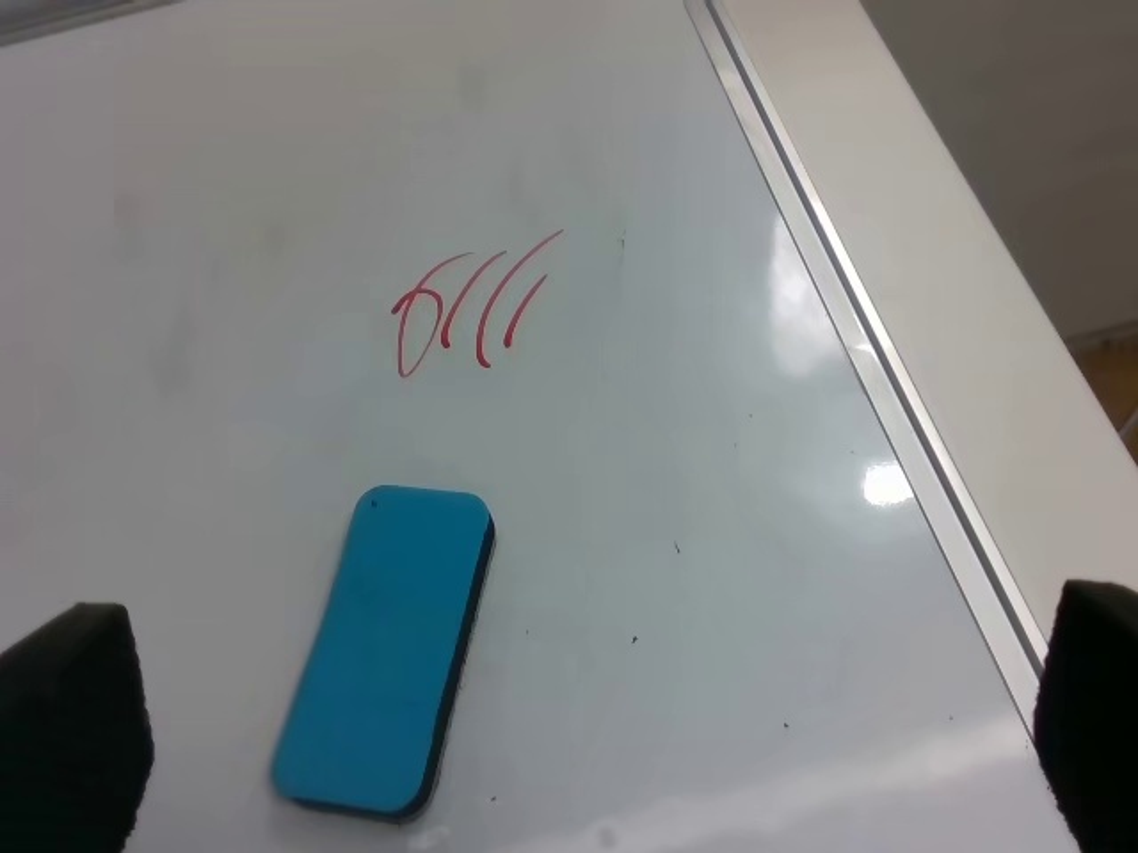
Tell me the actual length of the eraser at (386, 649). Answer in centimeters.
12.1 cm
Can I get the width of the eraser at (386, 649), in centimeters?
5.5 cm
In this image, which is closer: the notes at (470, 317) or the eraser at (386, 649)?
the eraser
